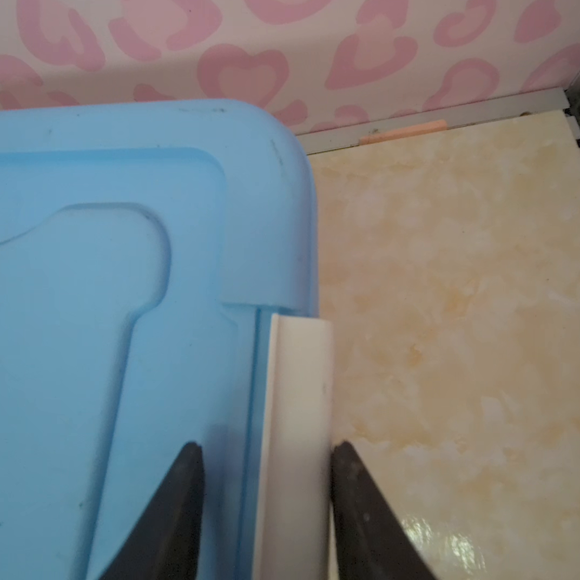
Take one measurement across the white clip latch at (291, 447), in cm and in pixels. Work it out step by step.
Physical size: about 1.7 cm
Opposite edges: (260, 447), (330, 447)
Apparent size = 330 - 260 = 70 px
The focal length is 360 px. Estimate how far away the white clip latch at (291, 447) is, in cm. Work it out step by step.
Depth = focal length * physical size / apparent size = 360 * 1.7 / 70 = 8.7 cm
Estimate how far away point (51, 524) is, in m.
0.097
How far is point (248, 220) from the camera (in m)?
0.112
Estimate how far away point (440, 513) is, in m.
0.228
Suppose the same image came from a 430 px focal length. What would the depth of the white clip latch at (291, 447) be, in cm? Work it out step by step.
Depth = focal length * physical size / apparent size = 430 * 1.7 / 70 = 10.4 cm
